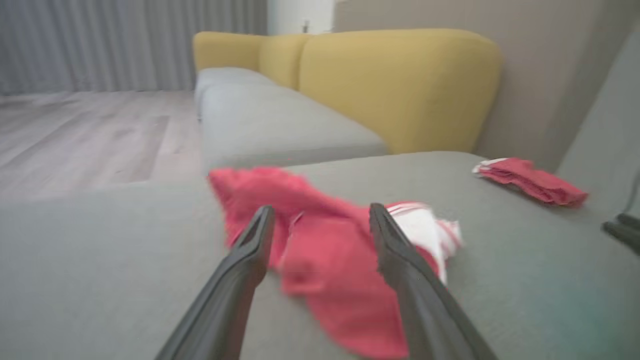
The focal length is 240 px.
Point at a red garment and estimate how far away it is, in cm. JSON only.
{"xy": [323, 259], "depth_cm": 19.2}
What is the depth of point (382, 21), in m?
1.236
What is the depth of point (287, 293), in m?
0.227
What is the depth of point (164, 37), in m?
2.968
